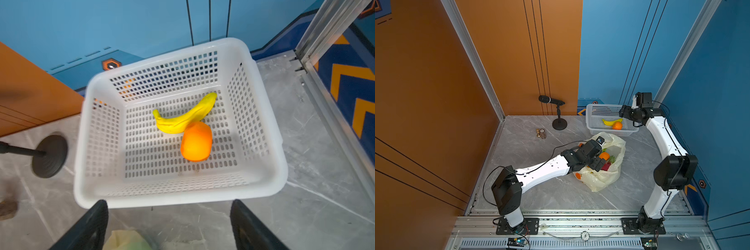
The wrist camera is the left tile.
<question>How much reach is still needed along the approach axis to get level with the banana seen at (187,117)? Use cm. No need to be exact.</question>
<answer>Approx. 24cm.</answer>
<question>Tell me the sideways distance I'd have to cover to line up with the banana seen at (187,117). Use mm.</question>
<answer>43mm to the right.</answer>
